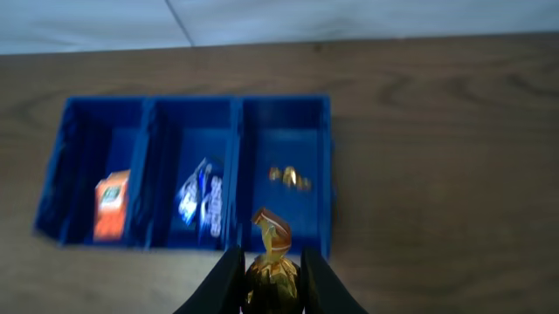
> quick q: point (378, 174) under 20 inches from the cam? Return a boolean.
True
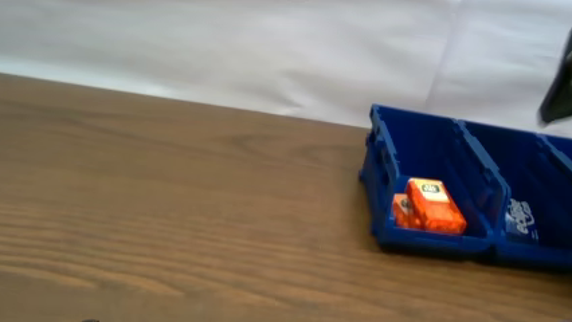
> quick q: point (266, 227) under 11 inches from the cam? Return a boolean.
False
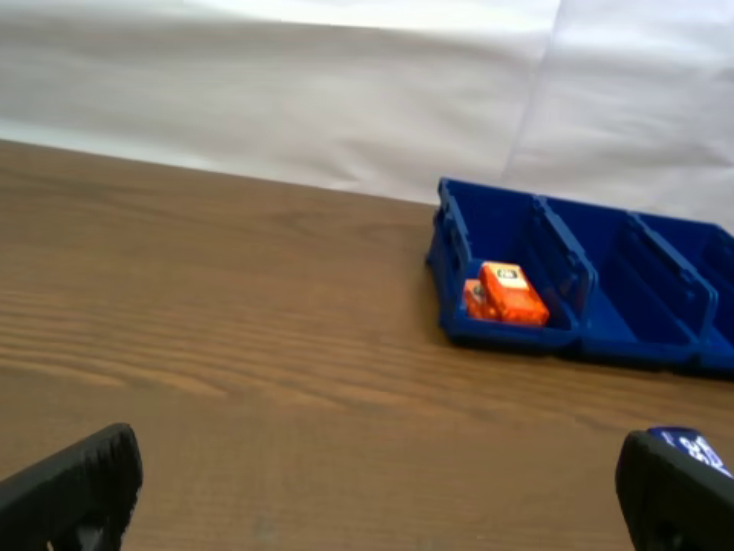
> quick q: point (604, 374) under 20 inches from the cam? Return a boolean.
True
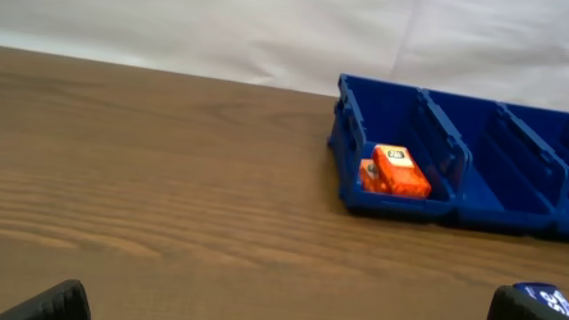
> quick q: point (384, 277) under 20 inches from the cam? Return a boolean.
True
